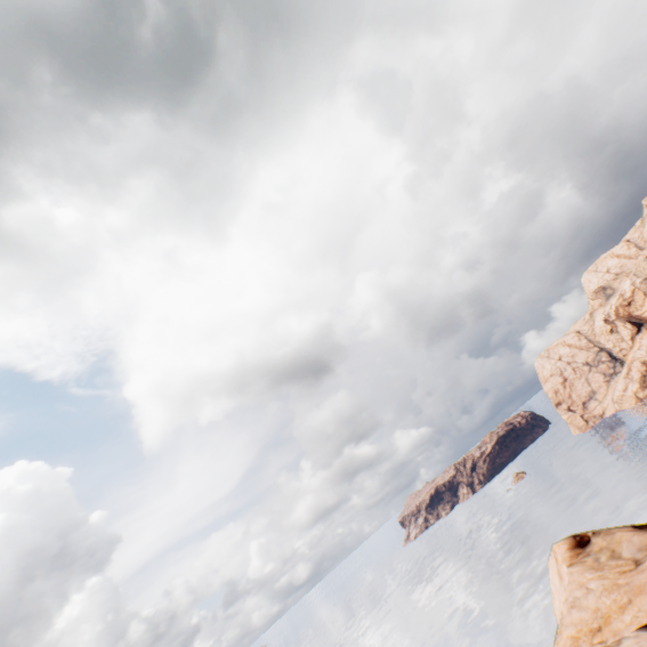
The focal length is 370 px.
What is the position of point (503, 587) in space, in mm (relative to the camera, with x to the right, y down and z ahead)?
(36162, 52198, 74776)

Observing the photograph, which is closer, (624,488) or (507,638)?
(507,638)

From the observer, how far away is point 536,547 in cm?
7874

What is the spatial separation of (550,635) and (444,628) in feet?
114

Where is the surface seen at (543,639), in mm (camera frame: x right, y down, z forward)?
(30792, 43721, 52419)

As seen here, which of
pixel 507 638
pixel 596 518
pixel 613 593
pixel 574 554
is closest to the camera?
pixel 613 593

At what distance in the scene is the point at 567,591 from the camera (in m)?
16.1

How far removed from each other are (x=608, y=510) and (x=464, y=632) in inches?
1393

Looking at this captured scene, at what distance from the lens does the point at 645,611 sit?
12310mm

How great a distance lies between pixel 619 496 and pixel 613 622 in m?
76.9

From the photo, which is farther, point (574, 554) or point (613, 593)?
point (574, 554)

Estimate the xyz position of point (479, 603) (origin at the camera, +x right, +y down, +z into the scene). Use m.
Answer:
(32.16, 56.76, 76.84)

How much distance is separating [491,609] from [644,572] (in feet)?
246

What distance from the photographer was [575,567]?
670 inches

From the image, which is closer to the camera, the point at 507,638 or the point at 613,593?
the point at 613,593

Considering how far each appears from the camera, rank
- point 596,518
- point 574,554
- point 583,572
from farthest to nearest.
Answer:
point 596,518, point 574,554, point 583,572

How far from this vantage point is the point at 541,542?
79.0 m

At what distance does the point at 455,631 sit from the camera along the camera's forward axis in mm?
74196

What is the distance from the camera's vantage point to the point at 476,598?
3143 inches

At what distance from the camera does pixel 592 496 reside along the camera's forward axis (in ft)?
259

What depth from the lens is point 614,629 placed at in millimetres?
12880

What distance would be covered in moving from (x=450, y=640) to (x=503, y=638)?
1744cm

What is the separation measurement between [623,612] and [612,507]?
245 feet
